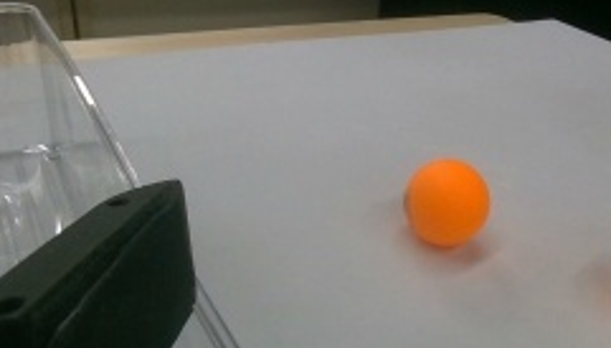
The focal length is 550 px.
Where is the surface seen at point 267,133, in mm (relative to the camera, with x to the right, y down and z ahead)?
(-21, -24, 339)

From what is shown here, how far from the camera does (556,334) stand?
0.211m

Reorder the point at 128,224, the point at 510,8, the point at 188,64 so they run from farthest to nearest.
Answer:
1. the point at 510,8
2. the point at 188,64
3. the point at 128,224

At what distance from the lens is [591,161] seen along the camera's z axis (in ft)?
1.119

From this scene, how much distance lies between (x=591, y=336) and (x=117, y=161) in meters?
0.188

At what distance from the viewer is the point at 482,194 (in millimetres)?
239

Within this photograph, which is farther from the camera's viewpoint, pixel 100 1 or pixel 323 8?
pixel 323 8

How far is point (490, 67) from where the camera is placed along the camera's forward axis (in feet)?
1.559

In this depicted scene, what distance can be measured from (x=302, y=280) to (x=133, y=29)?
1.445 m

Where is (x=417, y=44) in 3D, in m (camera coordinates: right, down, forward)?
(0.104, -0.121, 0.503)

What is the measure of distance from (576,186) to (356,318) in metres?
0.180

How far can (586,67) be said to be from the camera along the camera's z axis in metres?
0.504

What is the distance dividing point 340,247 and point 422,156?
0.343 feet

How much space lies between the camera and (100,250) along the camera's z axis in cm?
6.9

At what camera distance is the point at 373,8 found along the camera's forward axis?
1.889 meters

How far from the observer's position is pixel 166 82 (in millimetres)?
384

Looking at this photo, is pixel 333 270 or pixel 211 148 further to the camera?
pixel 211 148

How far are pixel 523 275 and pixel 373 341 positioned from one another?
83 millimetres

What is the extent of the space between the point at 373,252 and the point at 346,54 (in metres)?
0.253

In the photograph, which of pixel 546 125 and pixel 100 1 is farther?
pixel 100 1

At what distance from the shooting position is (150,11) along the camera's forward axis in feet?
5.037

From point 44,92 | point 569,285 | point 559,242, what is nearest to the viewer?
point 569,285

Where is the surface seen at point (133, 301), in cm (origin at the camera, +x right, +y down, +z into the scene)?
(-2.1, 1.6, 7.3)
